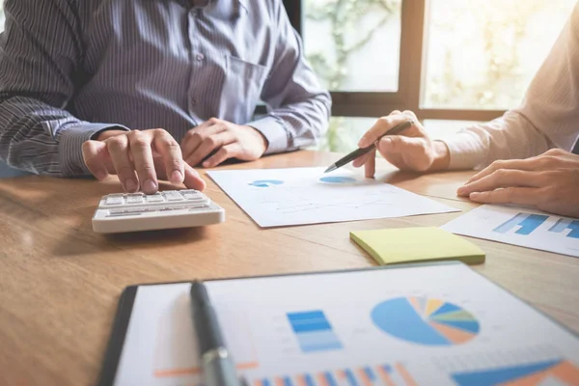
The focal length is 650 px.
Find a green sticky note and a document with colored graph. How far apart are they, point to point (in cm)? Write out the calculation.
Green sticky note: pixel (417, 245), depth ≈ 52.8 cm
Document with colored graph: pixel (317, 197), depth ≈ 67.7 cm
Offset across the image ≈ 8.3 cm
Depth offset = 67.7 − 52.8 = 14.9 cm
Total distance = √(offset across the image² + depth offset²) = √(8.3² + 14.9²) = 17.1 cm
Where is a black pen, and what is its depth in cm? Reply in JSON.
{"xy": [369, 148], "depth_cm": 79.9}
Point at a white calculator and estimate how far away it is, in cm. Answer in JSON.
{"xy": [155, 211], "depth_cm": 56.8}
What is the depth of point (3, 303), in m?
0.457
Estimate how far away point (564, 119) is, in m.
0.913
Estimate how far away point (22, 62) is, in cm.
86.7
